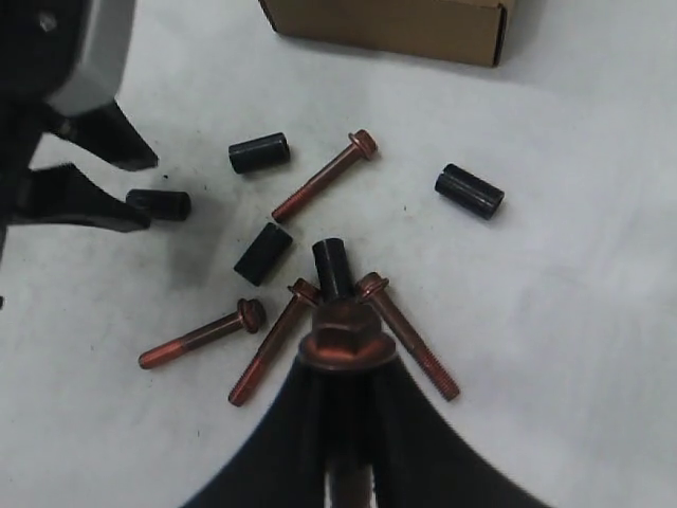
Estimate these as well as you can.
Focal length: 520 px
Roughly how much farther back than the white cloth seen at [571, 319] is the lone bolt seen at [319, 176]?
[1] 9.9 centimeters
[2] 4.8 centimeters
[2] 4.8 centimeters
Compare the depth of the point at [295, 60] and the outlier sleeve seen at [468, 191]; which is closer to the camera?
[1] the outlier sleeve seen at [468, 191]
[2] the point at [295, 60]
[1] the outlier sleeve seen at [468, 191]
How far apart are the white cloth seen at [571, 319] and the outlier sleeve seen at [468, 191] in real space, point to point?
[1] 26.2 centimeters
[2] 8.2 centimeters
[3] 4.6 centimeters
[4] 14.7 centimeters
[2] 8.2 centimeters
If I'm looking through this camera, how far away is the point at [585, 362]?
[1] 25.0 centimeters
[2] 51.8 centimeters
[1] 25.0 centimeters
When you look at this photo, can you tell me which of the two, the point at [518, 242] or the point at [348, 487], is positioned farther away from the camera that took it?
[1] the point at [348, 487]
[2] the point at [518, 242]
[2] the point at [518, 242]
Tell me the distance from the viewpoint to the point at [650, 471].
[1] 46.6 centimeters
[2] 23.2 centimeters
[2] 23.2 centimeters
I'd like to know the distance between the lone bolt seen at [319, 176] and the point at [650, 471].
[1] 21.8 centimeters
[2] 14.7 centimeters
[1] 21.8 centimeters
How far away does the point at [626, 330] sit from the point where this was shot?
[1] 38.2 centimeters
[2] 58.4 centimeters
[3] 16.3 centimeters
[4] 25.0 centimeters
[4] 25.0 centimeters
